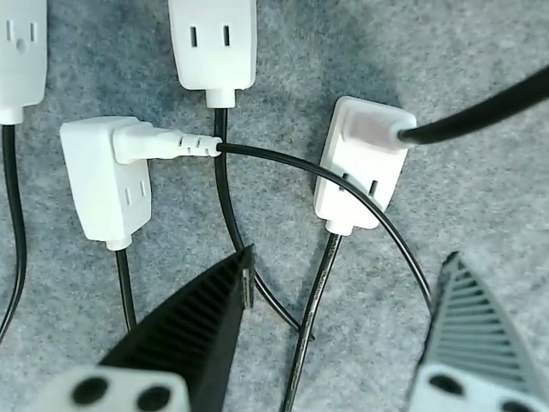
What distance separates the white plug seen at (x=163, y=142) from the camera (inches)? 7.0 in
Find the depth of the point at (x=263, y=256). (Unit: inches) 8.6 in
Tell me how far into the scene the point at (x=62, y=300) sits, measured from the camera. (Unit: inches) 9.7 in
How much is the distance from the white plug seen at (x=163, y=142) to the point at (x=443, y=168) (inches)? 5.2 in
